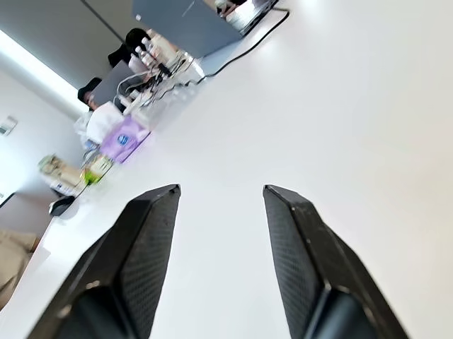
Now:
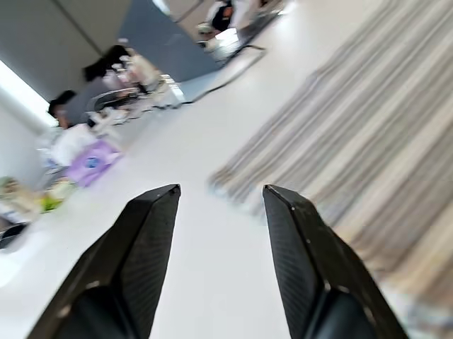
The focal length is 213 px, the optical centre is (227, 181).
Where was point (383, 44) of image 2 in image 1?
out of view
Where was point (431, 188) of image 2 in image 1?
out of view
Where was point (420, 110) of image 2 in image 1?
out of view
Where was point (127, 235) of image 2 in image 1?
on the gripper
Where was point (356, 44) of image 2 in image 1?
out of view
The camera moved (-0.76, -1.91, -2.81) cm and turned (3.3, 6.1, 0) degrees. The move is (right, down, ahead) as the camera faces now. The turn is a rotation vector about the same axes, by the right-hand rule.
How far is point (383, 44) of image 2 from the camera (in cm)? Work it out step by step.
Same point in image 1: out of view, so can't triangulate
Estimated depth: about 26.7 cm
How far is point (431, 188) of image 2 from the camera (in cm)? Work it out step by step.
Same point in image 1: out of view, so can't triangulate
Estimated depth: about 13.1 cm
